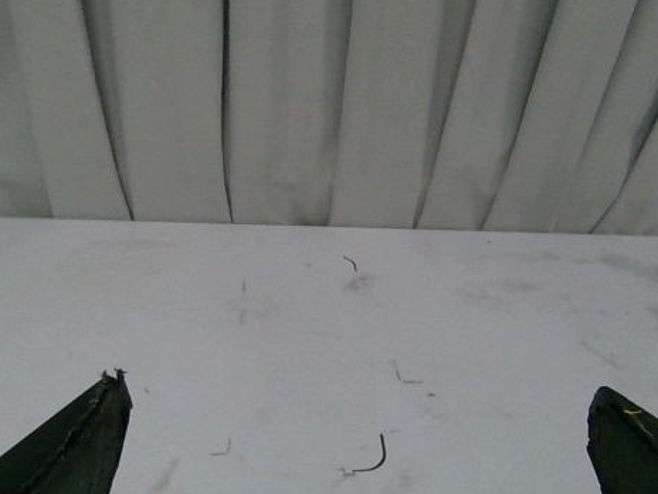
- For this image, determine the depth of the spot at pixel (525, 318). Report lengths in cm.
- Looks like 56.8 cm.
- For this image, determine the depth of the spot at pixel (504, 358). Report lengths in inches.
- Estimated at 20.2 in.
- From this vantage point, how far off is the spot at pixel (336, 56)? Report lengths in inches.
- Depth: 23.1 in.
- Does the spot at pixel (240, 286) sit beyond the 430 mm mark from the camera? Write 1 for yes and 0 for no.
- 1
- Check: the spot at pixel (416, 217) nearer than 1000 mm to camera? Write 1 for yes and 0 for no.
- 1
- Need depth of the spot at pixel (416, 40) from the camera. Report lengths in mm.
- About 573 mm.
